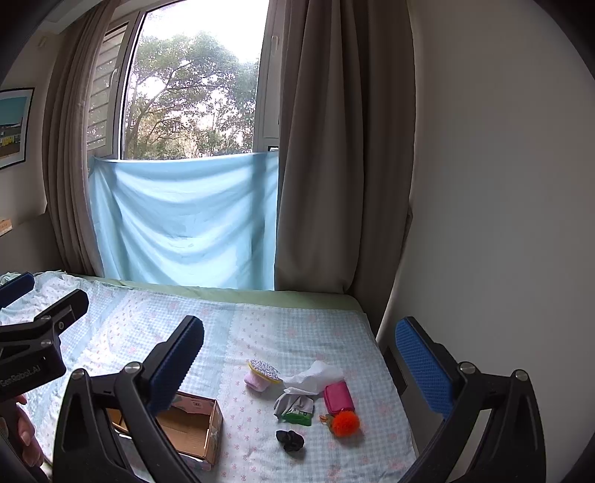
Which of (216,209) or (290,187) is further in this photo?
(216,209)

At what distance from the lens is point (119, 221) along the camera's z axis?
1.08 metres

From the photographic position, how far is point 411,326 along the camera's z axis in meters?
0.10

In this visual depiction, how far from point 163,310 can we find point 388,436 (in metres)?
0.96

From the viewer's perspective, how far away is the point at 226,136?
1.01 meters

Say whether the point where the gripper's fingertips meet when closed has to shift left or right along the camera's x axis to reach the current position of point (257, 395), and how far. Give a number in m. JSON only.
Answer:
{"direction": "left", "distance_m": 0.120}

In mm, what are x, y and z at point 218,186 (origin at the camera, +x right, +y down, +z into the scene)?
(-399, -338, 1063)

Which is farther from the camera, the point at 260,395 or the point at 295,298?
the point at 295,298

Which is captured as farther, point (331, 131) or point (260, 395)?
point (331, 131)

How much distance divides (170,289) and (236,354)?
52.9 cm

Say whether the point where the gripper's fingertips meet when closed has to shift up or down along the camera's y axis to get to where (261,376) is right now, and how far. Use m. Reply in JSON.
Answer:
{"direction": "down", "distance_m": 0.310}

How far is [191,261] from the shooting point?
1.21 m

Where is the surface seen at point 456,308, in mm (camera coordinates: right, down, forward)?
(484, 167, 559)

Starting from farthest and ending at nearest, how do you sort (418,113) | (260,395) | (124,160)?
(124,160)
(418,113)
(260,395)

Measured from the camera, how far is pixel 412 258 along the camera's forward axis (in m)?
0.85

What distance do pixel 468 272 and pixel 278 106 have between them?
1.05 m

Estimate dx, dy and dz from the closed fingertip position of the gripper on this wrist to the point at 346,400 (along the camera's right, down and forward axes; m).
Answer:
(0.129, 0.359, 0.388)

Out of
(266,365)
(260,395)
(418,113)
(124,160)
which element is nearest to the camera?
(260,395)

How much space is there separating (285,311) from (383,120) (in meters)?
0.88

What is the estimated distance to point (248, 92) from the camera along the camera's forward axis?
3.033 ft

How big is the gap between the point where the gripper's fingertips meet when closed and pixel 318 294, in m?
0.95

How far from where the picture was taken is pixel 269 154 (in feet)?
3.36

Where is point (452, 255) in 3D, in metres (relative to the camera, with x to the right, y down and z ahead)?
(0.488, 0.005, 0.602)

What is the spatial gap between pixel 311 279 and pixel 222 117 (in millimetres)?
931

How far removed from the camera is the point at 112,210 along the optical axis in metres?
1.05

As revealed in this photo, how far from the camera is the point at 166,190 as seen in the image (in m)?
1.04

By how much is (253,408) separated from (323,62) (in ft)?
3.96
